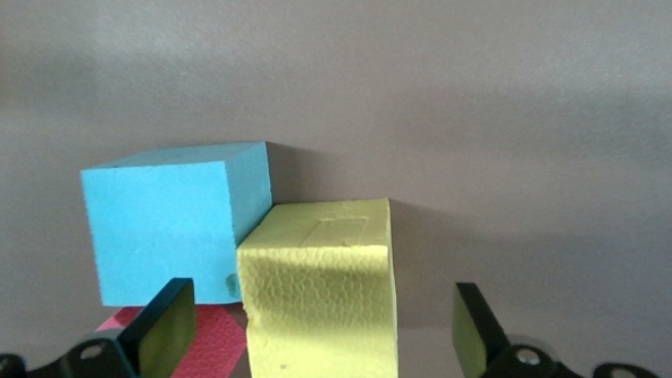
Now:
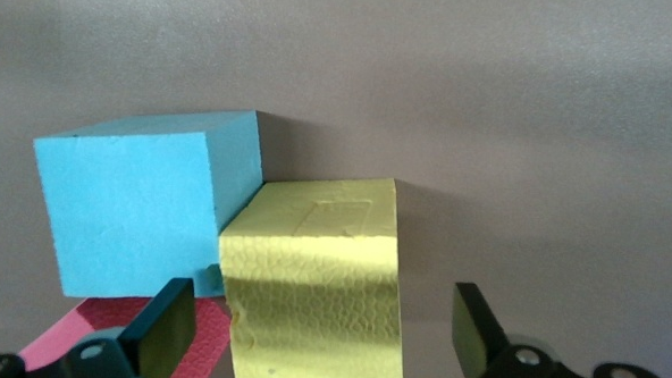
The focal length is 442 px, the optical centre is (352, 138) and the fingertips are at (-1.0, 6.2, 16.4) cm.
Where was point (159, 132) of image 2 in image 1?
[185, 161]
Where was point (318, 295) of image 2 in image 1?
[322, 298]
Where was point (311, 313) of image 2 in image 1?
[317, 315]
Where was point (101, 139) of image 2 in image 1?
[137, 168]
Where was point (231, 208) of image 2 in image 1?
[246, 226]
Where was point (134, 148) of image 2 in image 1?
[164, 175]
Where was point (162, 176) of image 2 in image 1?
[188, 199]
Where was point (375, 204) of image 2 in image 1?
[370, 220]
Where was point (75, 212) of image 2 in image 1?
[114, 232]
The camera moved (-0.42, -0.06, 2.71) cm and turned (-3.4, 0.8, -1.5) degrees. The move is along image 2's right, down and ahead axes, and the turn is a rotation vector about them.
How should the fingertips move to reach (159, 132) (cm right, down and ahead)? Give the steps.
Match in image 1: (185, 161)
Lens distortion: small
With the camera's turn undone = (185, 161) rotated by (3.4, -0.8, 1.5) degrees = (178, 130)
Parallax in x = 178 - 159 = 19 px
Pixels from centre = 178 - 352 = -174 px
Depth = (focal length * move right - pixels from centre * move ahead) / parallax = (442 * (-0.42) - (-174) * 2.71) / 19 = (-185.64 - (-471.54)) / 19 = 285.9 / 19 = 15.0 cm
Right of the camera = (x - centre x) * depth / focal length = (159 - 352) * 15.0 / 442 = -6.5 cm
Down from the camera = (y - centre y) * depth / focal length = (132 - 138) * 15.0 / 442 = -0.2 cm
Offset = (right, down, depth) - fingertips = (-6.5, -0.2, 15.0) - (-1.0, 6.2, 16.4) = (-5.5, -6.4, -1.4) cm
Between the fingers? no
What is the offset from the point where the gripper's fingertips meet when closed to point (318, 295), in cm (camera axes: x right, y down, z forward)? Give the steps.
Match in image 1: (322, 298)
Lens distortion: small
With the camera's turn undone = (322, 298) rotated by (3.4, -0.8, 1.5) degrees = (313, 268)
Parallax in y = 268 - 295 = -27 px
Pixels from centre = 268 - 138 = 130 px
Depth = (focal length * move down - pixels from centre * move ahead) / parallax = (442 * (-0.06) - 130 * 2.71) / (-27) = (-26.52 - 352.3) / (-27) = -378.82 / (-27) = 14.0 cm
Right of the camera = (x - centre x) * depth / focal length = (318 - 352) * 14.0 / 442 = -1.1 cm
Down from the camera = (y - centre y) * depth / focal length = (295 - 138) * 14.0 / 442 = 5.0 cm
Offset = (right, down, depth) - fingertips = (-1.1, 5.0, 14.0) - (-1.0, 6.2, 16.4) = (-0.1, -1.2, -2.4) cm
Between the fingers? maybe
